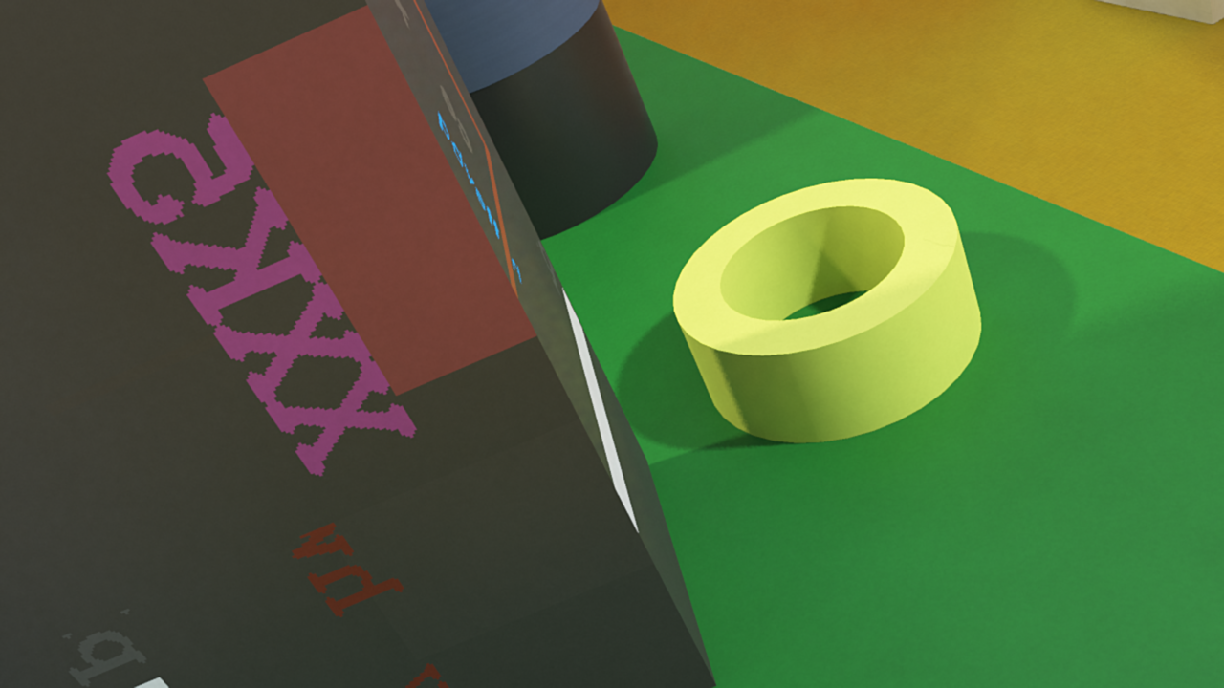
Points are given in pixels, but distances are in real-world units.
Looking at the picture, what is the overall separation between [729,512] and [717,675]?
0.104 ft

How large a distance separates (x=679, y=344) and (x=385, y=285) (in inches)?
4.53

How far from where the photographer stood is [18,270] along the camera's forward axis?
12.4cm

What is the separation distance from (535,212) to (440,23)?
0.049 m

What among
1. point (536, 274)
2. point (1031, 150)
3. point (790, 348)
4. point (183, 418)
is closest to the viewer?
point (183, 418)

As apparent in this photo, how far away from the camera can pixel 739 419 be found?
21.1 cm

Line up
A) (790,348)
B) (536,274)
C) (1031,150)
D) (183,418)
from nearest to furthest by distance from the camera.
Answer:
(183,418)
(536,274)
(790,348)
(1031,150)

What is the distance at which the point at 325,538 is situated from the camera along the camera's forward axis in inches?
5.78

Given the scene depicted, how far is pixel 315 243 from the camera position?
5.00 inches

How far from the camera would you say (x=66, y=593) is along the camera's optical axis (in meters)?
0.145

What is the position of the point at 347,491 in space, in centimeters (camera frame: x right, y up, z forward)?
(-3.0, -1.7, 14.4)

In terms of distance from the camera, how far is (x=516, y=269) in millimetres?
144

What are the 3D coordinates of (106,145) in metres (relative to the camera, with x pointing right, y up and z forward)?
(-0.048, 0.019, 0.118)

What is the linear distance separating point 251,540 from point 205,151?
1.91 inches

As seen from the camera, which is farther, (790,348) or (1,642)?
(790,348)

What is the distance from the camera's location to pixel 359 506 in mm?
145

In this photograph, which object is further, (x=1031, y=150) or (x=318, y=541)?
(x=1031, y=150)

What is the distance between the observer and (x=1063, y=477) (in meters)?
0.178

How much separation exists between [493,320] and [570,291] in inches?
5.36

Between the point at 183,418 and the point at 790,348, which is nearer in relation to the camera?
the point at 183,418

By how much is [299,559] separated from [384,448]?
0.74 inches

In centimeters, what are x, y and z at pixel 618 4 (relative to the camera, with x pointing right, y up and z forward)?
(1.3, 71.5, 262.5)

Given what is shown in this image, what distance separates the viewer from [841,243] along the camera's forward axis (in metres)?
0.226
